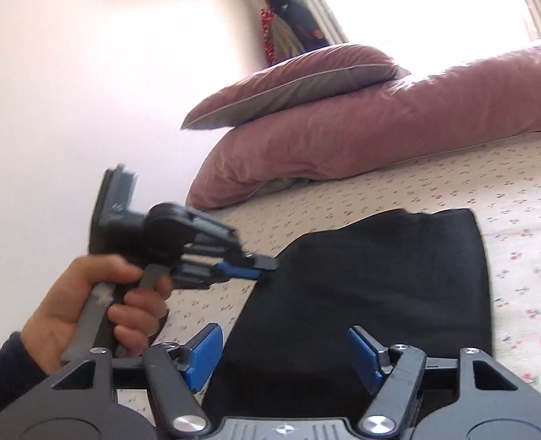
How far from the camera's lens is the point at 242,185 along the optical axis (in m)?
0.88

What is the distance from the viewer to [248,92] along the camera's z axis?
0.85m

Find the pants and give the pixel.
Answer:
[380, 282]

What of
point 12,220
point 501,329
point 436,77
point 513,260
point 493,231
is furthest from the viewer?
point 12,220

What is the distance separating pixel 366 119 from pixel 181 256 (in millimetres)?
509

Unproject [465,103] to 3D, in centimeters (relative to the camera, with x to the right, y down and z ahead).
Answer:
(38.1, -24.6, 52.1)

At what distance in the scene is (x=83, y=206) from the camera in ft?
4.17

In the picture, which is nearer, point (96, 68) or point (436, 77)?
point (436, 77)

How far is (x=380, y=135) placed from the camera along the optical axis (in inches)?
24.60

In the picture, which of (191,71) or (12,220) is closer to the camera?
(12,220)

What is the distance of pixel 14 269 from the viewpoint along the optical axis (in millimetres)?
986

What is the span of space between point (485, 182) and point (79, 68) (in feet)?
5.50

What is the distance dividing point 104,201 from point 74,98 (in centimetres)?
136.2

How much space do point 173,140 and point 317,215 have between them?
1.30 metres

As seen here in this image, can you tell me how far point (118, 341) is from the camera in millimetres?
255

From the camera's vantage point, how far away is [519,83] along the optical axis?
453 millimetres

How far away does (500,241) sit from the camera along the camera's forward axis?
0.31 meters

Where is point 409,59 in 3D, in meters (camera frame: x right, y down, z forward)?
(1.037, -1.266, 2.058)
